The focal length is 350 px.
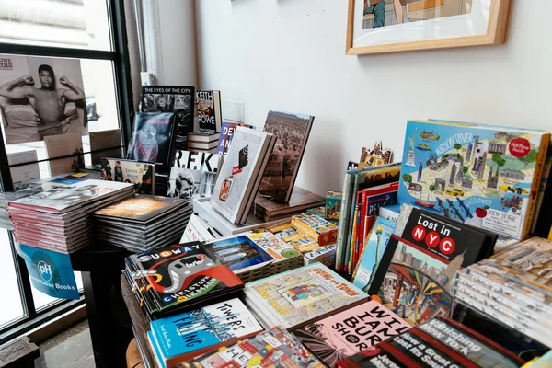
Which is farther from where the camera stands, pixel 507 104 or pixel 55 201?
pixel 55 201

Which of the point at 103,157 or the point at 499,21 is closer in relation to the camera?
the point at 499,21

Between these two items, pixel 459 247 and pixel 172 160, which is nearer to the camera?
pixel 459 247

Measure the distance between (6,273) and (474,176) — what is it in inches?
95.9

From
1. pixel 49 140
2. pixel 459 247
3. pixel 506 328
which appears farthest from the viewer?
pixel 49 140

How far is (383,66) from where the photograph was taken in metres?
1.21

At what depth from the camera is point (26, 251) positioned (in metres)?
1.46

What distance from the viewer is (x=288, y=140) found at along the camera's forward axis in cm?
143

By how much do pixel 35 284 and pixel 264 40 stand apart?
1518 millimetres

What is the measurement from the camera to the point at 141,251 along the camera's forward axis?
4.44ft

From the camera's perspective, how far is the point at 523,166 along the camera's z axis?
0.78 metres

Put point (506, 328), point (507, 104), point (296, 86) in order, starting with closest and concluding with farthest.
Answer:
point (506, 328) < point (507, 104) < point (296, 86)

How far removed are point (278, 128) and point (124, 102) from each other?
127 cm

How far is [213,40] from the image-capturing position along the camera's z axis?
211cm

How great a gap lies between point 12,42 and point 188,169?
3.55 ft

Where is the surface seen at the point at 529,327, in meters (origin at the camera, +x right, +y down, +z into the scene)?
(0.40, 0.23, 0.57)

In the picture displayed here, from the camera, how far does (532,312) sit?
0.56m

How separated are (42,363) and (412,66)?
2289 mm

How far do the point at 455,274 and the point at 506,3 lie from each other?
68 cm

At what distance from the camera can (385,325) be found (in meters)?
0.76

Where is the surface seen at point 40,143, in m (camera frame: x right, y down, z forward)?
(-1.25, -0.21, 1.87)

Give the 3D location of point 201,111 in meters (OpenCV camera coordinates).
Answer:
(-0.42, -0.40, 1.97)

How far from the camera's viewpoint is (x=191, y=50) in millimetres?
2287
